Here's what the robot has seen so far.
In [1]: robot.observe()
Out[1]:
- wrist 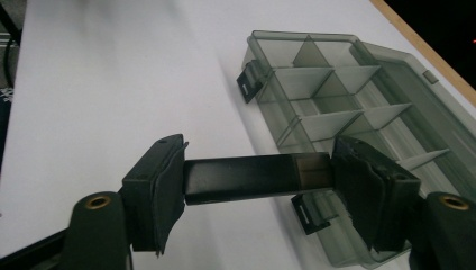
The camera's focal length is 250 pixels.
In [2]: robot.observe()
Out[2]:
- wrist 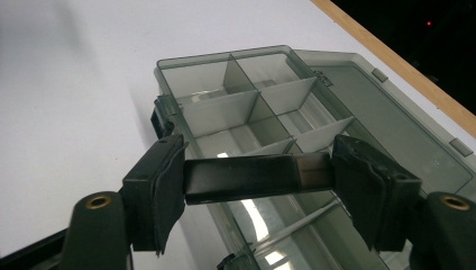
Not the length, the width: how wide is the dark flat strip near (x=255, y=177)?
0.6 inches.
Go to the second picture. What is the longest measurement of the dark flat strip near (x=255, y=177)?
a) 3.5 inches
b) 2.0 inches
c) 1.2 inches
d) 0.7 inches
b
